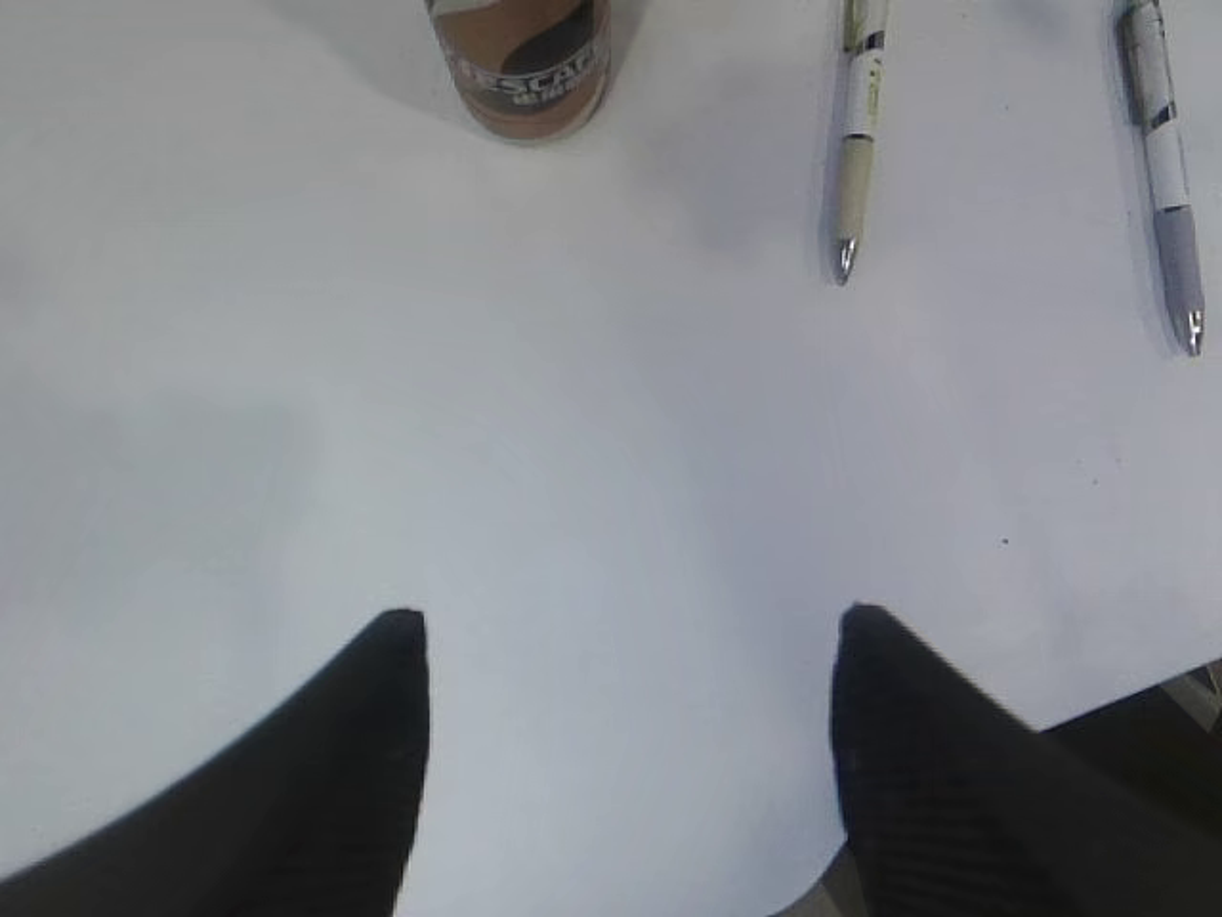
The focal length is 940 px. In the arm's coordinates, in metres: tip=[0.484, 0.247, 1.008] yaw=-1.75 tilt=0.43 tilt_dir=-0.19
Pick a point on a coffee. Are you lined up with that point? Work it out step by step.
Coffee: pixel (527, 58)
Where the gripper would land: (618, 551)
Offset right in the image: about -0.028 m
Offset up in the image: about 0.151 m
Image right, in the arm's axes = (cos(yaw), sin(yaw)) = (cos(-1.75), sin(-1.75)) = (-0.178, -0.984)
Image up, in the arm's axes = (-sin(yaw), cos(yaw)) = (0.984, -0.178)
Move = offset right * image right + offset up * image up = -0.028 * (-0.178, -0.984) + 0.151 * (0.984, -0.178) = (0.154, 0.001) m
Goal = tip + move = (0.484, 0.247) + (0.154, 0.001) = (0.638, 0.248) m
Distance to move = sqrt(0.154^2 + 0.001^2) = 0.154 m
Lined up (within 0.02 m)? 0.154 >= 0.02, so no
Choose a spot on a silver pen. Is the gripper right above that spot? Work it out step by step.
Silver pen: pixel (1142, 39)
Where the gripper would land: (618, 551)
Offset right in the image: about 0.196 m
Offset up in the image: about 0.194 m
Image right, in the arm's axes = (cos(yaw), sin(yaw)) = (cos(-1.75), sin(-1.75)) = (-0.178, -0.984)
Image up, in the arm's axes = (-sin(yaw), cos(yaw)) = (0.984, -0.178)
Move = offset right * image right + offset up * image up = 0.196 * (-0.178, -0.984) + 0.194 * (0.984, -0.178) = (0.156, -0.227) m
Goal = tip + move = (0.484, 0.247) + (0.156, -0.227) = (0.640, 0.020) m
Distance to move = sqrt(0.156^2 + (-0.227)^2) = 0.275 m
Lined up (within 0.02 m)? 0.275 >= 0.02, so no
